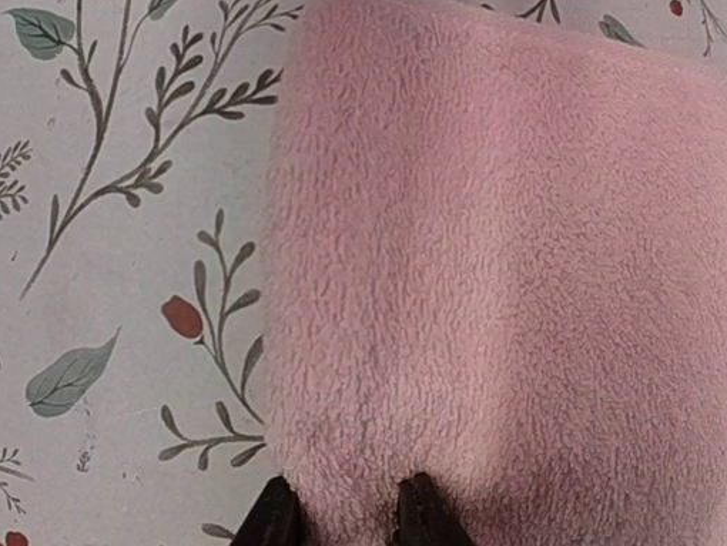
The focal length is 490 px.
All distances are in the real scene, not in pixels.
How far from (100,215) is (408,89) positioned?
0.258ft

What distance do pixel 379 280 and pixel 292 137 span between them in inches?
1.47

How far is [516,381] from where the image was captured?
0.097 meters

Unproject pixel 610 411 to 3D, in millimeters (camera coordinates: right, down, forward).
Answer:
(56, 32, 99)

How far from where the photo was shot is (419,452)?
9.3 centimetres

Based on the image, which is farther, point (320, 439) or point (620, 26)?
point (620, 26)

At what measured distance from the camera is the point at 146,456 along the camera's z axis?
0.319 ft

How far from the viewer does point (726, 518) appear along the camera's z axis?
0.319 feet

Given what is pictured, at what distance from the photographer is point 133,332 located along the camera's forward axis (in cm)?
10.0

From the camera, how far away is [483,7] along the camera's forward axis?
0.117 metres

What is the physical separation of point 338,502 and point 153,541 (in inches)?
1.89

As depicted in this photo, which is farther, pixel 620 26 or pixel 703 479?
pixel 620 26

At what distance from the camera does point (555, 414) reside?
3.81 inches

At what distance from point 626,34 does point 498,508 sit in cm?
13.3

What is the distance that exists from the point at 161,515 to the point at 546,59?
146 mm

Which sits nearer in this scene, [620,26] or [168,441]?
[168,441]

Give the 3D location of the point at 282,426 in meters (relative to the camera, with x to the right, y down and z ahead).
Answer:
(-0.016, 0.032, 0.095)

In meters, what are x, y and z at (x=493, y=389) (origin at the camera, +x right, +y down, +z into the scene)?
(0.027, 0.024, 0.097)

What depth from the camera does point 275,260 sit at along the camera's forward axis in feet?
0.334

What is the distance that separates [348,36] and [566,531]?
4.97 inches

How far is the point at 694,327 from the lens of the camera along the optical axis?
105mm
